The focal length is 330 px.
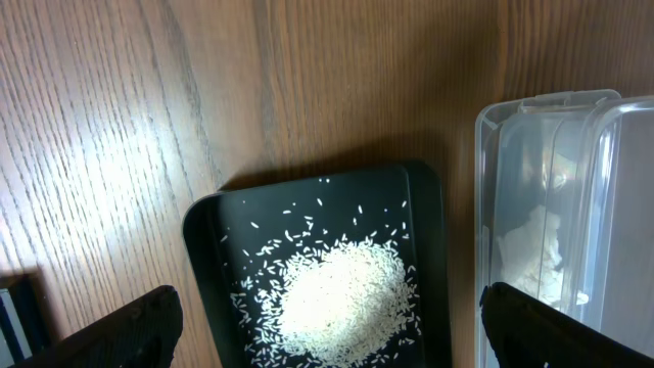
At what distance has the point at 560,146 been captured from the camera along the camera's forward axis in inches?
8.83

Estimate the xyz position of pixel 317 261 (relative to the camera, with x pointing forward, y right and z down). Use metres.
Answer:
(0.287, -0.010, 0.066)

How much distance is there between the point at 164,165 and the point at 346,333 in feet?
0.714

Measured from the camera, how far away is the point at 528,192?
25.9 centimetres

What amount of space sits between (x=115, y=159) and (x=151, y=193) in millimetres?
35

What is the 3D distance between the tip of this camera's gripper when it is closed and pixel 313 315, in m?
0.221

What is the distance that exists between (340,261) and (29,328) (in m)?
0.248

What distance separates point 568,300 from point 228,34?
29.9 centimetres

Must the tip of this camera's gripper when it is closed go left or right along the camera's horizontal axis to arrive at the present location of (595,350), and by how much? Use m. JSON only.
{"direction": "right", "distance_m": 0.048}

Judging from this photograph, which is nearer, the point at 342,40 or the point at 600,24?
the point at 342,40

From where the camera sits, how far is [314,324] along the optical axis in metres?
0.301

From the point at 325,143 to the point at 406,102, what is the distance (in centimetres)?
7.4

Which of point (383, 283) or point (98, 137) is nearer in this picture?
point (98, 137)

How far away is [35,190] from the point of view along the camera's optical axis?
241 mm

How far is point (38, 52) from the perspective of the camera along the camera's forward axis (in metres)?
0.220

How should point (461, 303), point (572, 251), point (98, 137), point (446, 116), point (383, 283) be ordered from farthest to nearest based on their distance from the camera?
point (461, 303)
point (383, 283)
point (446, 116)
point (98, 137)
point (572, 251)

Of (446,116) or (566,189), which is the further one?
(446,116)

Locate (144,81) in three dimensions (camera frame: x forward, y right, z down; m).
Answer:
(0.235, -0.132, -0.074)

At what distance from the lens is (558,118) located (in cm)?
22.5

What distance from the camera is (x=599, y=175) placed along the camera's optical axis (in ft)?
0.644

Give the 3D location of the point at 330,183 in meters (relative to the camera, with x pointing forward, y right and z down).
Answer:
(0.272, 0.001, -0.001)

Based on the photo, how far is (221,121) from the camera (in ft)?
0.819

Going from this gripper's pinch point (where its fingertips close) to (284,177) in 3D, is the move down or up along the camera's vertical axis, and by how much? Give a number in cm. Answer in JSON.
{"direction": "up", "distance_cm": 4.0}

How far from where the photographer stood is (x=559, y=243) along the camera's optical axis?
0.230m

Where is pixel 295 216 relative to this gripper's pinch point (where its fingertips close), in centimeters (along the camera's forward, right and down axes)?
(17.9, -2.7, -0.8)

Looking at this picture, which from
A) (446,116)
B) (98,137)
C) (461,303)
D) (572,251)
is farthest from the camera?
(461,303)

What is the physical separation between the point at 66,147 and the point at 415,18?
10.87 inches
